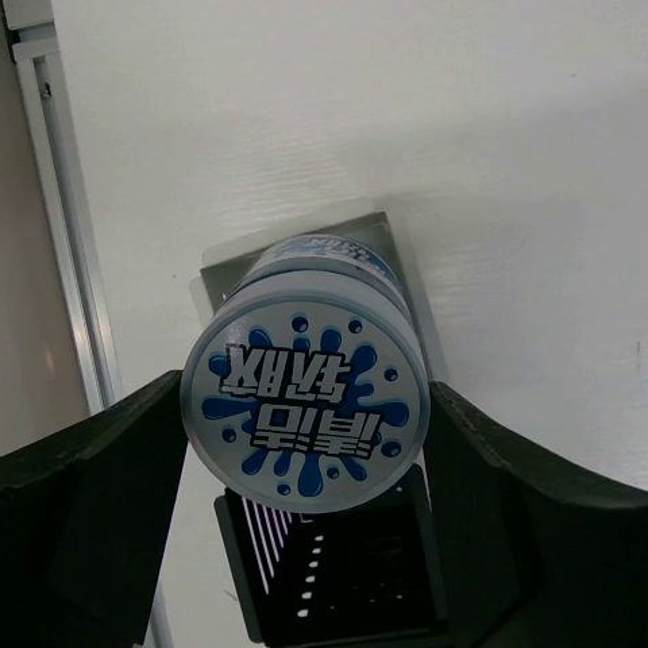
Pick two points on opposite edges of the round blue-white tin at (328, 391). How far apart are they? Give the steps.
True span ~ 6.1 cm
Edges: (222, 306), (413, 460)
Apparent span = sqrt((413 - 222)**2 + (460 - 306)**2) = 245 px
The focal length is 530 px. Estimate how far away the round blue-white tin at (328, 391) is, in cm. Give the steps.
Depth = focal length * true span / apparent span = 530 * 6.1 / 245 = 13.2 cm
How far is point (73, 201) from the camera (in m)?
0.334
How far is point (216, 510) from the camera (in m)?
0.217
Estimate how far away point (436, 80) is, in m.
0.284
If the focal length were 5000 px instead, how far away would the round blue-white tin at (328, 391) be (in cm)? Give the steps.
Depth = focal length * true span / apparent span = 5000 * 6.1 / 245 = 124.5 cm
